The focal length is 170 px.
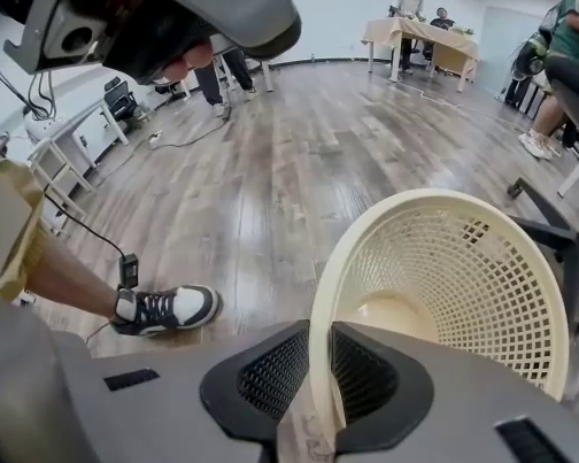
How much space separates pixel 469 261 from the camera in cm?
12.3

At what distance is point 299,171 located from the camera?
24.15 inches

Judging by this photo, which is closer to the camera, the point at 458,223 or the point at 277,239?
the point at 458,223

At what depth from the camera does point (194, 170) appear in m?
0.790

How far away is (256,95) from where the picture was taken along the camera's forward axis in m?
1.473

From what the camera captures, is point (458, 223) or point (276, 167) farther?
point (276, 167)

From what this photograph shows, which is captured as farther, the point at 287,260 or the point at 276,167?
the point at 276,167

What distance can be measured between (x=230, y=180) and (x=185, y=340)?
552 millimetres

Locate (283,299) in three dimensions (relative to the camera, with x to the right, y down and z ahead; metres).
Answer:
(-0.017, 0.151, 0.373)

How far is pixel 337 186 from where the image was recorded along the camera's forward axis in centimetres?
53.3

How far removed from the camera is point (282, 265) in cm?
41.9

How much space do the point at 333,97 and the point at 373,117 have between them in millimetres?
509

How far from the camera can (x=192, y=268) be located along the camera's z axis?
1.554 feet

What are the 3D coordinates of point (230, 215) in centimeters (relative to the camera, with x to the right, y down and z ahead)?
(-19.1, -5.2, 55.5)

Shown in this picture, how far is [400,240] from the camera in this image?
142 millimetres

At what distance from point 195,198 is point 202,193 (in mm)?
32

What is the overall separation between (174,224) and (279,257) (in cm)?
44.4

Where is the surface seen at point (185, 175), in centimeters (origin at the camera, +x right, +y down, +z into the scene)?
(-51.1, -27.1, 78.6)

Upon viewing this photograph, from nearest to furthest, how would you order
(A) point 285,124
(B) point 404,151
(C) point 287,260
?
(C) point 287,260
(B) point 404,151
(A) point 285,124

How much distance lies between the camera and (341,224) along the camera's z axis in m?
0.449

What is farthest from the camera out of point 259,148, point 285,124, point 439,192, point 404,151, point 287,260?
point 285,124

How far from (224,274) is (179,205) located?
409mm

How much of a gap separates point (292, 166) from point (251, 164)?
0.607 ft
